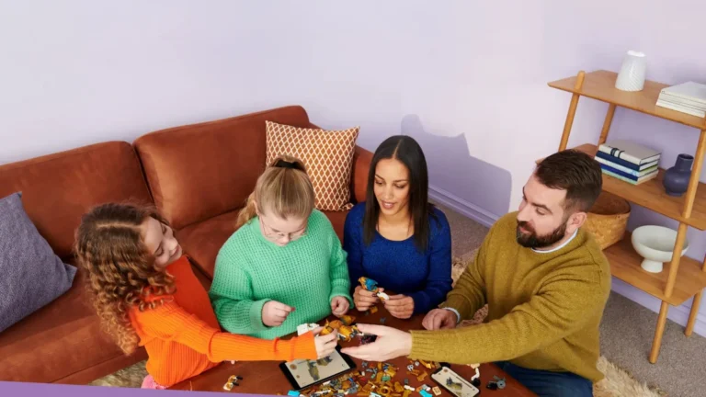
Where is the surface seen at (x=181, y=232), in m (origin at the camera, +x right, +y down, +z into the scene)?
(-0.89, 0.18, 2.74)

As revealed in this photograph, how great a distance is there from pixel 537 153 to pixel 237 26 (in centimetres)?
193

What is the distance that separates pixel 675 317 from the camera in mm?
2842

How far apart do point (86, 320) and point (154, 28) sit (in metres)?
1.52

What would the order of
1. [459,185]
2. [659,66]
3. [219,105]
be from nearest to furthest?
[659,66], [219,105], [459,185]

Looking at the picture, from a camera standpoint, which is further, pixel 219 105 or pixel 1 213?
pixel 219 105

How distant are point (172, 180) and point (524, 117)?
207 centimetres

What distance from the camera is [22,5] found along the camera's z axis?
2.38 meters

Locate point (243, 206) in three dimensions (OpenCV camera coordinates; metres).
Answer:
(-0.60, 0.04, 2.91)

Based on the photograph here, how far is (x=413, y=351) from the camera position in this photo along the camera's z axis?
149cm

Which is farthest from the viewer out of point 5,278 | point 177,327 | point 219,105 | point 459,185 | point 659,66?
point 459,185

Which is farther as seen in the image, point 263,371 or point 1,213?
point 1,213

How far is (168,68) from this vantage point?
114 inches

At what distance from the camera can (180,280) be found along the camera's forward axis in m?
1.71

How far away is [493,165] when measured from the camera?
3514 millimetres

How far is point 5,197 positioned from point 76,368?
0.79 metres

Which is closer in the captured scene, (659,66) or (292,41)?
(659,66)

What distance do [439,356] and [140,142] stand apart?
1.93 m

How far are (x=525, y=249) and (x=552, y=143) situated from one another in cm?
159

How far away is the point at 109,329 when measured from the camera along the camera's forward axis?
1.52 metres

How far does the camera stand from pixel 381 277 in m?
2.07

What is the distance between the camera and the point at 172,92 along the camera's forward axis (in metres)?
2.96

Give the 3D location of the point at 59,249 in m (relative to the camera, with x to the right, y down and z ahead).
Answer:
(-1.37, 0.24, 2.47)
